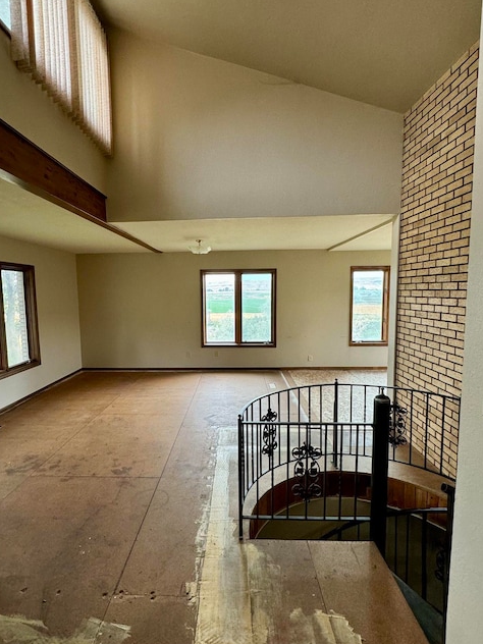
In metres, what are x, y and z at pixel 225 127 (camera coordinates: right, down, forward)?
(-0.19, -2.06, 3.71)

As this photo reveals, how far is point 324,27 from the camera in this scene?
114 inches

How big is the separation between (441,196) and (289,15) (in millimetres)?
1947

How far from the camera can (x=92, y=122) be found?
10.4ft

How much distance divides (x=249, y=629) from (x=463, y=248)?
2.94 meters

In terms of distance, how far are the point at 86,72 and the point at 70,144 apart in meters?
0.74

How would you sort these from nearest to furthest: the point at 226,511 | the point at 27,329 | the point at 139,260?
the point at 226,511 < the point at 27,329 < the point at 139,260

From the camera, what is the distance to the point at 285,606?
1.81 meters

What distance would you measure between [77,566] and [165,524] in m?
0.59

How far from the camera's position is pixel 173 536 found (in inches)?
89.7

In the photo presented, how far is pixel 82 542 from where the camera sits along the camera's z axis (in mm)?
2195

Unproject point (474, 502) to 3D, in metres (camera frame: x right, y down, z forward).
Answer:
(0.88, 0.69, 1.40)

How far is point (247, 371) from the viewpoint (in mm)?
6878

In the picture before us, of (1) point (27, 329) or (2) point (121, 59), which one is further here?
(1) point (27, 329)

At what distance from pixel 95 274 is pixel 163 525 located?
539 cm

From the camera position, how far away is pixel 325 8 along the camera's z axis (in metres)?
2.71

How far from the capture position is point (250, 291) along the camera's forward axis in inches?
270

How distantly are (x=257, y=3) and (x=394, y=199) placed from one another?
7.17 ft

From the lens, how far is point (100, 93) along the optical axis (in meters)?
3.40

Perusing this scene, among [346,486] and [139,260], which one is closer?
[346,486]

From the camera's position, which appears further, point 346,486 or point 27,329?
point 27,329

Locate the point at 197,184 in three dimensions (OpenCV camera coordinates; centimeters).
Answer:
(-50, -148, 376)

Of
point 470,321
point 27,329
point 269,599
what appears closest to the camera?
point 470,321
